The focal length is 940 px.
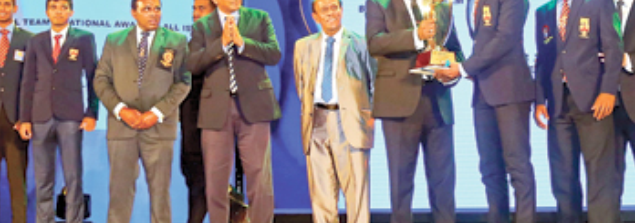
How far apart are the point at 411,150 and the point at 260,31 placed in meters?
1.02

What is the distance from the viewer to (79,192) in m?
4.70

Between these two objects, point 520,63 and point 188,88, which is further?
point 188,88

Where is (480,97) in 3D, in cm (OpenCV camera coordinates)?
(66, -5, 374)

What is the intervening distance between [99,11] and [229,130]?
129 inches

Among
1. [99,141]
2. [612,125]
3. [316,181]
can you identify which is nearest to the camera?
[612,125]

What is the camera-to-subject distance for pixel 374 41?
3837 millimetres

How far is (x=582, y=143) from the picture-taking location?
357 centimetres

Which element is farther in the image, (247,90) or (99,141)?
(99,141)

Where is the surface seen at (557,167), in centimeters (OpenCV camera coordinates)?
(96, 22, 367)

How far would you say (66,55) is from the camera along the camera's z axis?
4.72m

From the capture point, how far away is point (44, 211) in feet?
15.6

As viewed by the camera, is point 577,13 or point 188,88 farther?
point 188,88

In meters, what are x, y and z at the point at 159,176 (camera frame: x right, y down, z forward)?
(-0.73, 0.30, 4.50)

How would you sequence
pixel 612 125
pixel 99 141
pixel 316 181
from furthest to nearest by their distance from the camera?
pixel 99 141, pixel 316 181, pixel 612 125

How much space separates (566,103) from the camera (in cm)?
359

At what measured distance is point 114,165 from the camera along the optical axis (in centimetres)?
458

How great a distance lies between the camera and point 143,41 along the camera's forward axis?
4.54 metres

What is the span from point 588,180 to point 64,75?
256 centimetres

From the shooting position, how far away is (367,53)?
4.22 m

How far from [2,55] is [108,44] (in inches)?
27.1

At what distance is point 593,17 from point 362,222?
1324mm

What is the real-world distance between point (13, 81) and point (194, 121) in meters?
0.91
